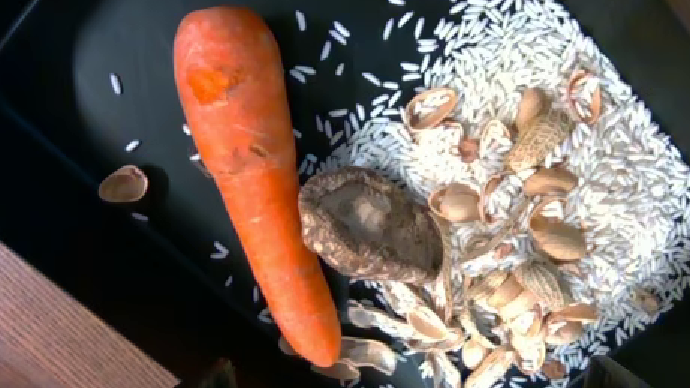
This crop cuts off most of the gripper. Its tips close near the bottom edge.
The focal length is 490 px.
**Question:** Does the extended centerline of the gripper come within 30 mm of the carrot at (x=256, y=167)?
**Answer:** No.

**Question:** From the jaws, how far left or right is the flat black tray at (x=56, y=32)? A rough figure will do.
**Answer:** Left 12 cm.

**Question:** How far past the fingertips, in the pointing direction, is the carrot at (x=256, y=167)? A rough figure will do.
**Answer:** Around 7 cm.

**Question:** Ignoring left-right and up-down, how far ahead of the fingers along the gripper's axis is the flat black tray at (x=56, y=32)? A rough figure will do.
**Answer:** Around 10 cm.

